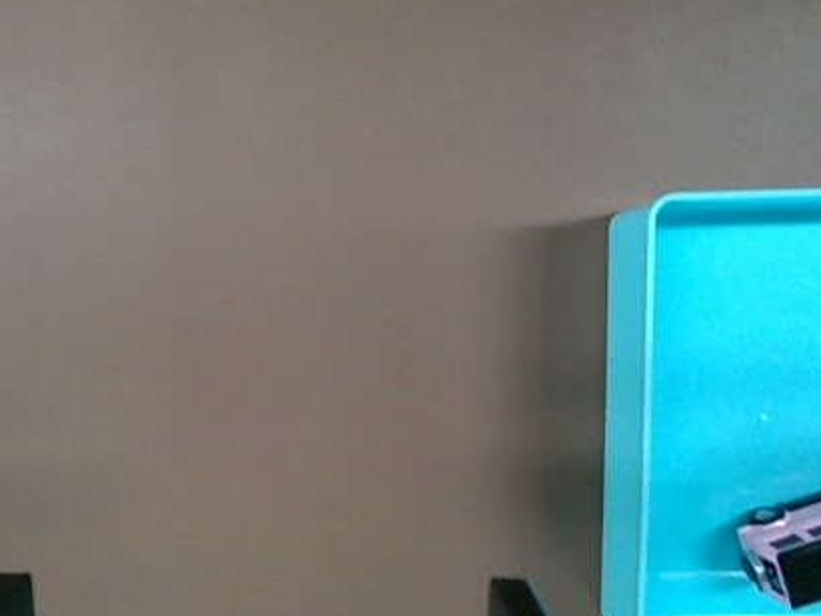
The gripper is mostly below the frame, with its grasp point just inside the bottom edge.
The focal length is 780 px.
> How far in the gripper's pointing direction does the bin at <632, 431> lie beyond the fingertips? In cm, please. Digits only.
28.6
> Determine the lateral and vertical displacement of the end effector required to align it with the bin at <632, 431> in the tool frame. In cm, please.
right 19.8, down 4.3
